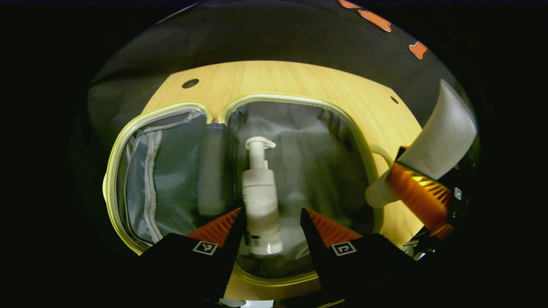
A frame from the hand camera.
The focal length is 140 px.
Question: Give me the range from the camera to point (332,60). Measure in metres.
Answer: 0.36 metres.

